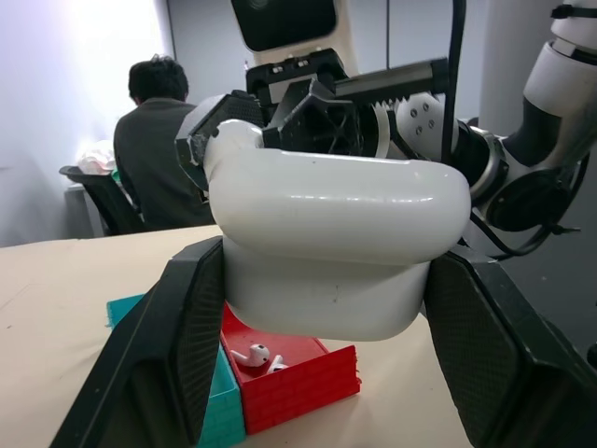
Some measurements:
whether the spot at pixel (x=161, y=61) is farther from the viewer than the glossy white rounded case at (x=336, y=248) yep
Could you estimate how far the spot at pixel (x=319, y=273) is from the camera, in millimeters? 85 millimeters
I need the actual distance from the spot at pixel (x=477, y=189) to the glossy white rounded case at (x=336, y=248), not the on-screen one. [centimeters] 24.0 centimeters
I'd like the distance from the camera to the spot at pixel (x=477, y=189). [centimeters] 27.3 centimeters
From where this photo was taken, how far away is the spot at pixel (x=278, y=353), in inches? 11.3 inches
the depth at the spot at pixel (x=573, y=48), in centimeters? 23.9 centimeters
